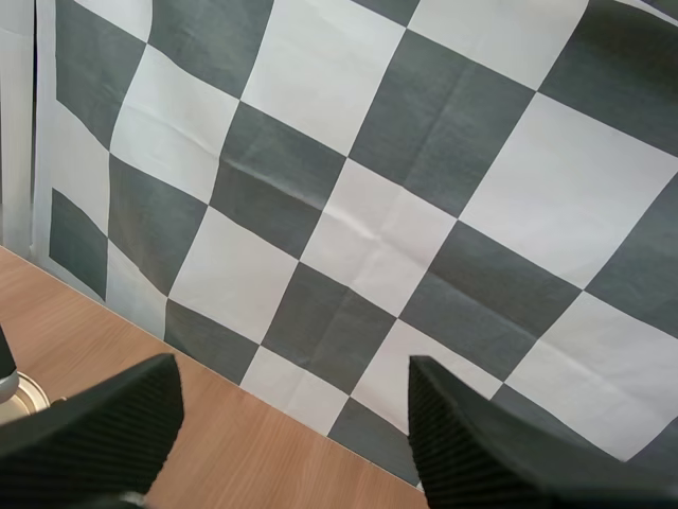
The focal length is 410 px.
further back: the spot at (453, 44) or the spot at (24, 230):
The spot at (24, 230).
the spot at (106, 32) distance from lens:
54.4 centimetres.
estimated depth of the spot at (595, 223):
42.7 centimetres.
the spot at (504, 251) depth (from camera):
46.6 centimetres.
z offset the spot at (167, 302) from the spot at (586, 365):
16.9 centimetres.
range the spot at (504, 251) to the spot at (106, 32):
58.6 centimetres.
